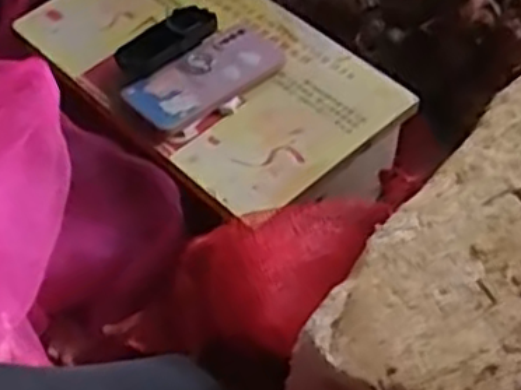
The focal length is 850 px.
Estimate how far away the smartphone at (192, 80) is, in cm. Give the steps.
Opposite edges: (142, 118), (271, 40)
Physical size across the view ~ 15.3 cm
Size in the image = sqrt((271 - 142)**2 + (118 - 40)**2) = 151 px
Distance from the camera = focal length * physical size / size in the image = 850 * 15.3 / 151 = 86.1 cm
